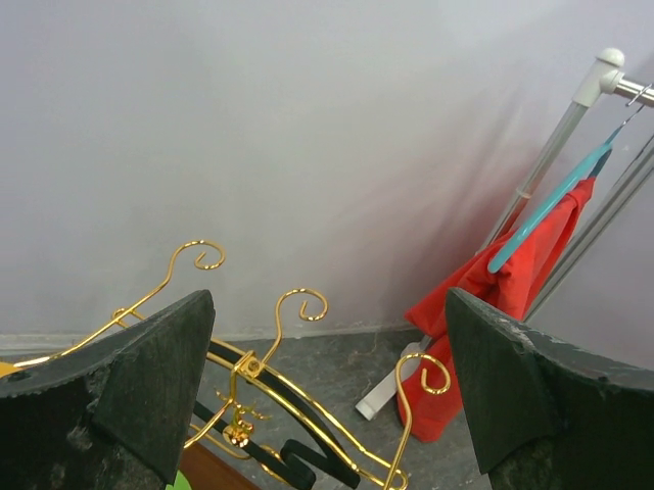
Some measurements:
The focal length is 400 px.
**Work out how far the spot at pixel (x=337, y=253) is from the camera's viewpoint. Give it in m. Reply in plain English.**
In this image, the depth of the spot at pixel (x=337, y=253) is roughly 0.618m.

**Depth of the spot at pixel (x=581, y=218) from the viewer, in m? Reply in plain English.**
The spot at pixel (x=581, y=218) appears at a camera distance of 0.841m.

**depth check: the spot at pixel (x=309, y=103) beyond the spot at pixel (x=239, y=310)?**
Nope.

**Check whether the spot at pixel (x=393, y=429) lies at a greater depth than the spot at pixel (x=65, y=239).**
Yep.

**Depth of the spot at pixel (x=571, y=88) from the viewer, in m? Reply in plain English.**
From the viewpoint of this photo, the spot at pixel (x=571, y=88) is 0.568m away.

